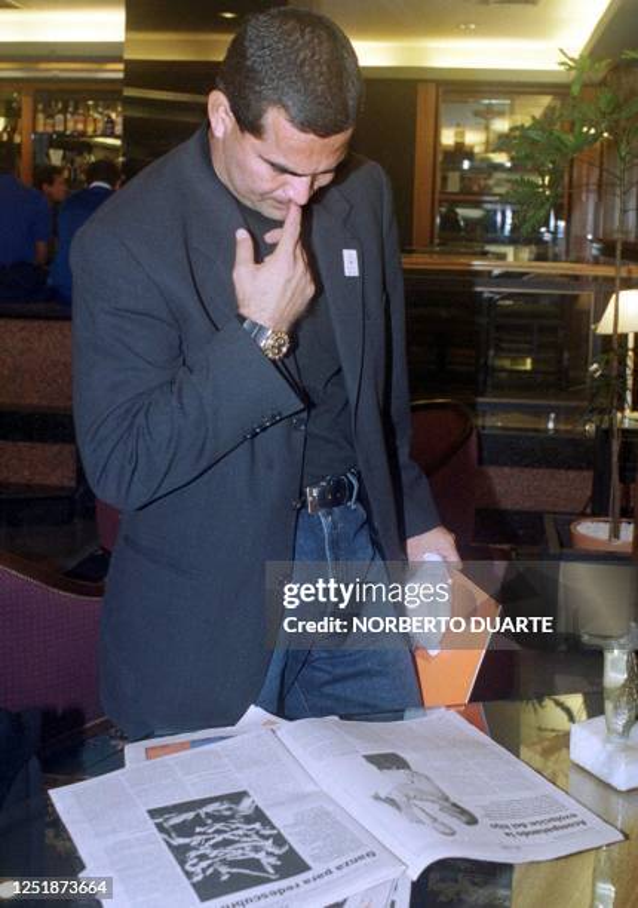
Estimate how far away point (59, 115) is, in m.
10.219
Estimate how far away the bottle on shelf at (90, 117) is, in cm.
1019.5
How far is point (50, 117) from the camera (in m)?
10.273
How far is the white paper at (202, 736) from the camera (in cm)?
135.4
